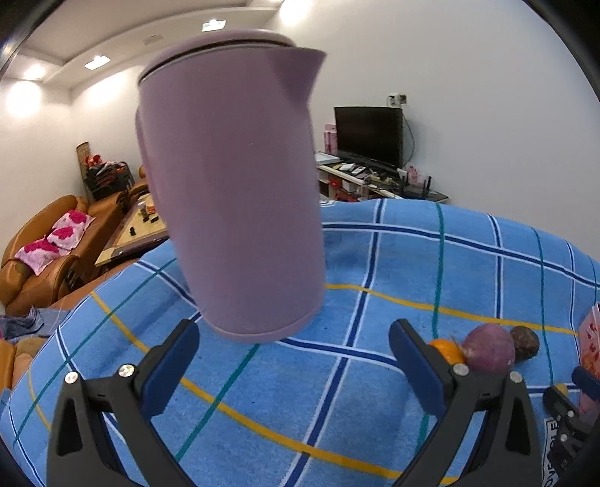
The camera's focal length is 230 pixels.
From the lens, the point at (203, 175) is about 4.6 inches away.
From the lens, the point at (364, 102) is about 62.1 inches away.
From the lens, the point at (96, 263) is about 37.7 inches away.
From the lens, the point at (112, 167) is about 101.9 inches away.
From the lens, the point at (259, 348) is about 7.3 inches away.
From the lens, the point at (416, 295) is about 8.0 inches away.
